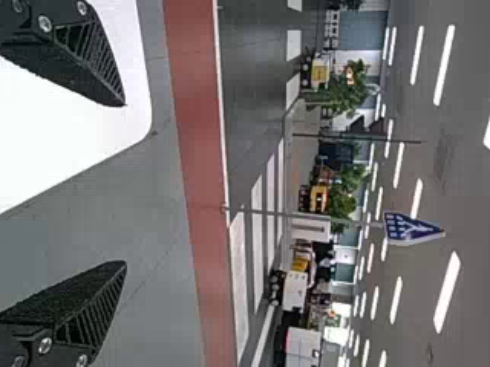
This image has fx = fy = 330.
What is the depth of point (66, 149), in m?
0.336
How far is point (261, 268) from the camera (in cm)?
555.4
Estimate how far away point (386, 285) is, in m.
8.533
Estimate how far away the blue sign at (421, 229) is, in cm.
279.1
